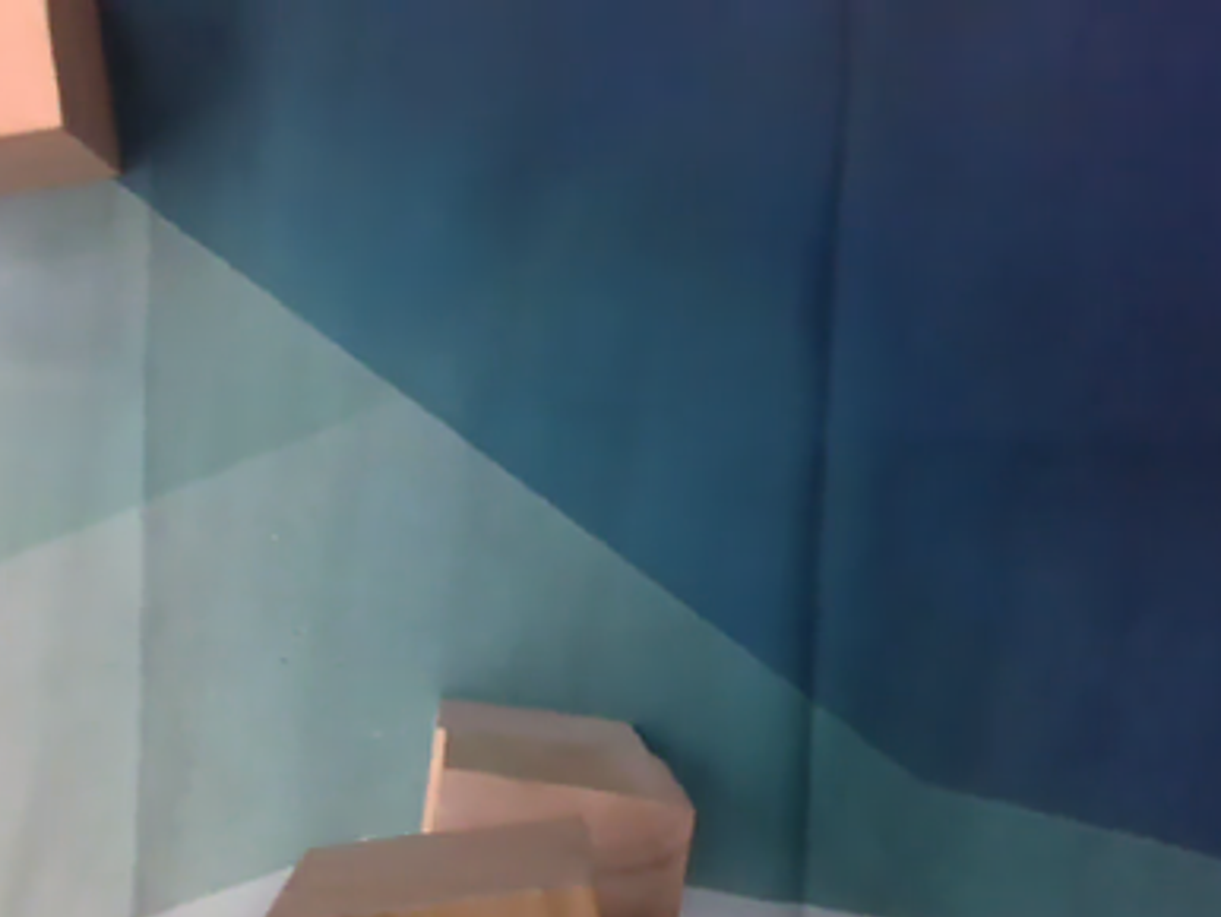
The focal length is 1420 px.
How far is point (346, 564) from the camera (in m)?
0.44
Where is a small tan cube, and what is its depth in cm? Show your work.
Position in the image: (529, 763)
Edges: (429, 792), (691, 836)
Size in pixels = √((691 − 429)² + (836 − 792)²) = 266 px
Actual size ≈ 6.0 cm
Distance = focal length × actual size / size in pixels = 1420 × 6.0 / 266 = 32.0 cm
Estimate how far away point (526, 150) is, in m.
0.43
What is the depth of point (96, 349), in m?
0.43
